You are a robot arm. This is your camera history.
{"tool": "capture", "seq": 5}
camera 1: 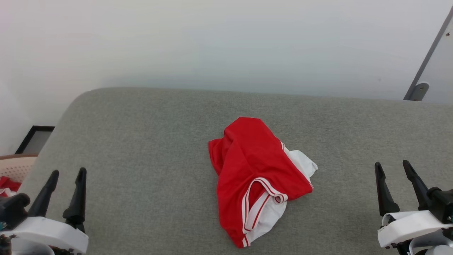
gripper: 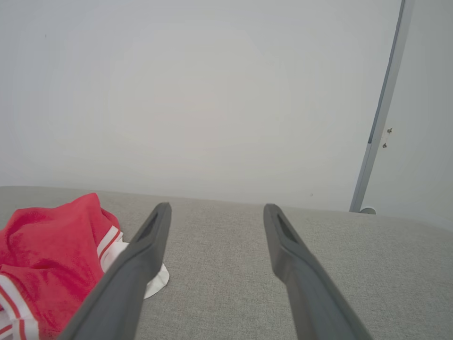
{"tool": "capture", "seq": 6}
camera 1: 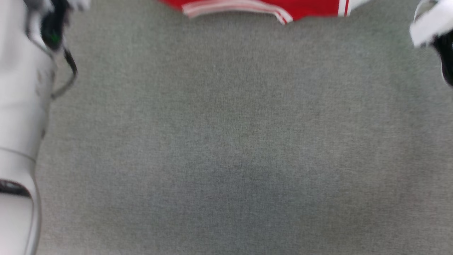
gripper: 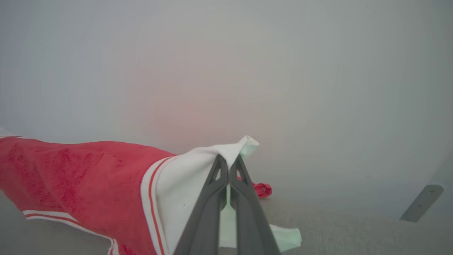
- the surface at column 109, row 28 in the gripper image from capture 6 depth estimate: 291 mm
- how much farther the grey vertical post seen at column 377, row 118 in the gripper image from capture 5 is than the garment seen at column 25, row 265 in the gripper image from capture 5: 324 mm
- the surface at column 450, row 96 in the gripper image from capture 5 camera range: 540 mm
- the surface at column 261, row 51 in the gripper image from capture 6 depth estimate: 258 mm
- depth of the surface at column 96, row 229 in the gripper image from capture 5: 270 mm
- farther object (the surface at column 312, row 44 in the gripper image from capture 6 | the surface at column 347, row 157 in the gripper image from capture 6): the surface at column 347, row 157 in the gripper image from capture 6
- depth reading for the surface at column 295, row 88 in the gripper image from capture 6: 274 mm
